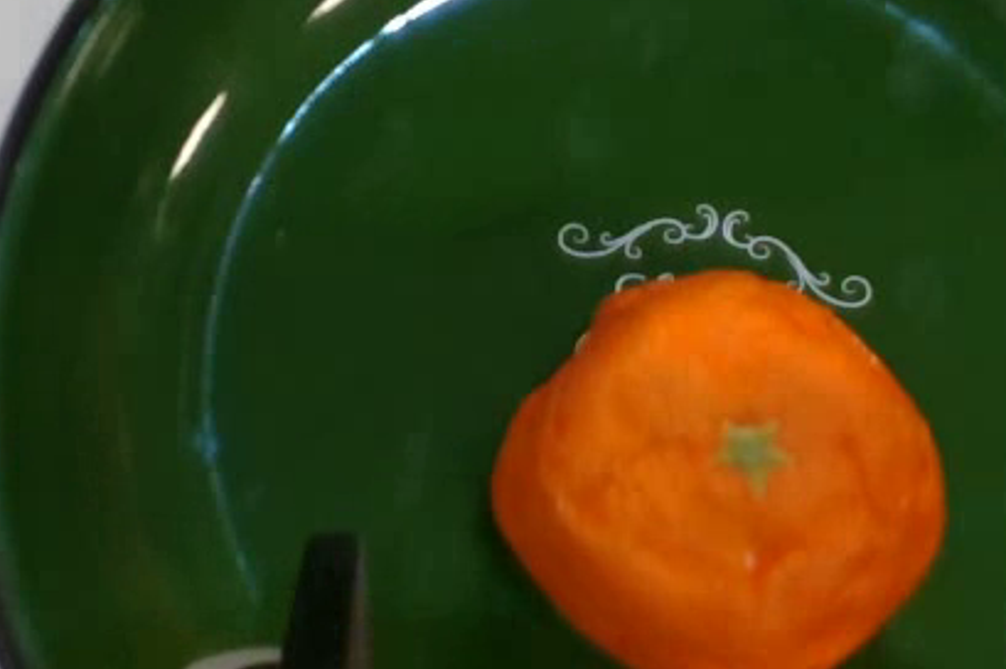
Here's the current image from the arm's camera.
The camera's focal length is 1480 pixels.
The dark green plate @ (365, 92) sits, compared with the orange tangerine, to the left in the photo.
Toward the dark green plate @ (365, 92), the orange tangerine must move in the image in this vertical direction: up.
